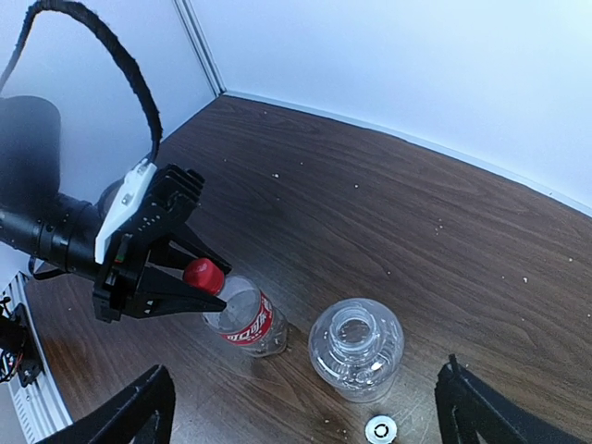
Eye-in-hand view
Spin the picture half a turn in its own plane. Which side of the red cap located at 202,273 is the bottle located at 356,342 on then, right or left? left
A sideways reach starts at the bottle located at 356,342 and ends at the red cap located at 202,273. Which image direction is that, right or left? left
